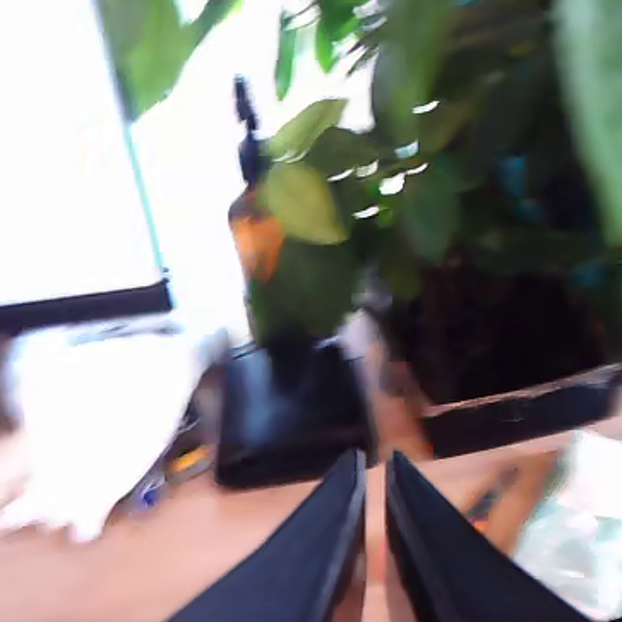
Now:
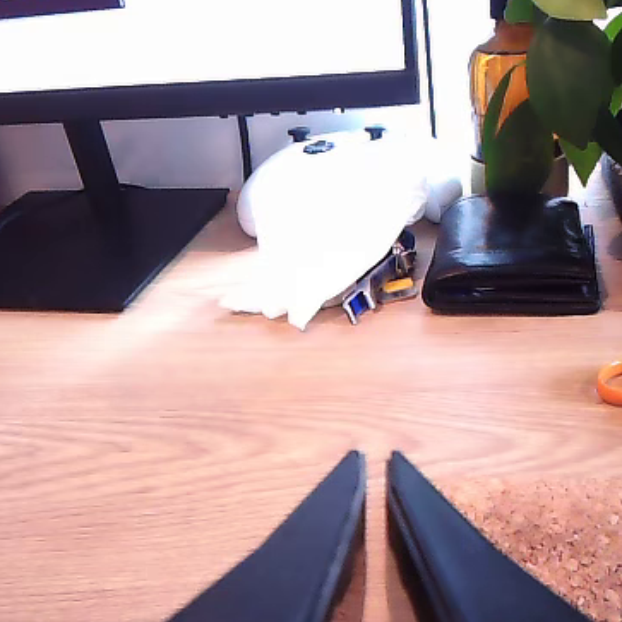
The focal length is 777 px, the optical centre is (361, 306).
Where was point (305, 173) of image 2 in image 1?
[70, 366]
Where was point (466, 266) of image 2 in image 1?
[254, 445]
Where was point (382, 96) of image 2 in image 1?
[138, 309]
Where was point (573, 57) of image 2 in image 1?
[319, 263]
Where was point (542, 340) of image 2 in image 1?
hidden
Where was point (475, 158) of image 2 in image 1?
[242, 307]
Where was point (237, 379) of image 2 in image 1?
[36, 619]
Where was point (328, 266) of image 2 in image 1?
[113, 463]
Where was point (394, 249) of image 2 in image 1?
[178, 430]
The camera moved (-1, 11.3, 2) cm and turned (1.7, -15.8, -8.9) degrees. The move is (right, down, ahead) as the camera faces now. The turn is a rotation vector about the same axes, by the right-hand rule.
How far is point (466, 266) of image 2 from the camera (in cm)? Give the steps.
Match in image 1: (254, 445)
Lens distortion: small
Corrected for the turn = (254, 445) rotated by (-1.7, 15.8, 8.9) degrees = (447, 467)
Disparity in y = 467 − 266 = 201 px
Pixels from centre = 467 − 306 = 161 px
Depth = (focal length × move down − pixels from centre × move ahead) / disparity = (777 × 11.3 − 161 × 2) / 201 = (8780.1 − 322) / 201 = 8458.1 / 201 = 42.1 cm
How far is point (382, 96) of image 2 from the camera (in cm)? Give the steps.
Match in image 1: (138, 309)
Lens distortion: small
Corrected for the turn = (138, 309) rotated by (-1.7, 15.8, 8.9) degrees = (358, 315)
Disparity in y = 315 − 96 = 219 px
Pixels from centre = 315 − 306 = 9 px
Depth = (focal length × move down − pixels from centre × move ahead) / disparity = (777 × 11.3 − 9 × 2) / 219 = (8780.1 − 18) / 219 = 8762.1 / 219 = 40.0 cm
